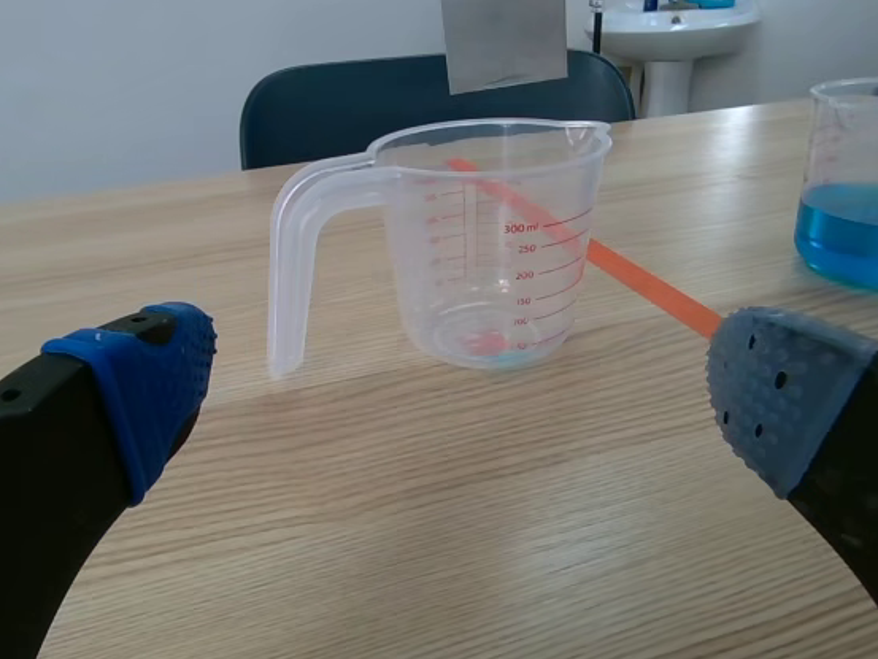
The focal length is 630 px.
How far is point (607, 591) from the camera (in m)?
0.167
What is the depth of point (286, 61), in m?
1.141
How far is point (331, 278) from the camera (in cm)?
35.9
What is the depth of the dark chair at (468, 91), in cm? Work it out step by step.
Physical size ≈ 42.1 cm
Edges: (240, 122), (620, 72)
Size in the image = √((620 − 240)² + (122 − 72)²) = 383 px
Distance from the camera = focal length × physical size / size in the image = 630 × 42.1 / 383 = 69.3 cm
